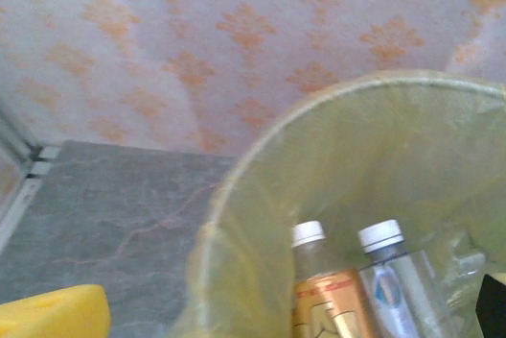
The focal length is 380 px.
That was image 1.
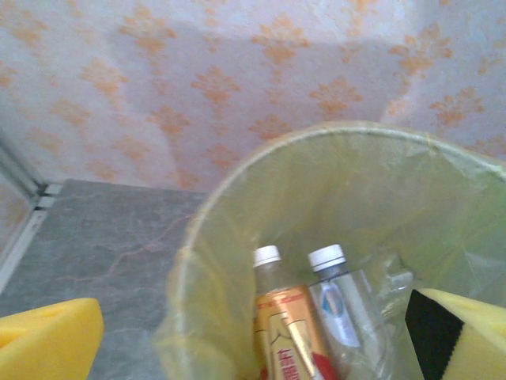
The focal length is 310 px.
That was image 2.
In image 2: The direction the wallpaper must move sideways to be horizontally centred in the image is right.
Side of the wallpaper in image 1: left.
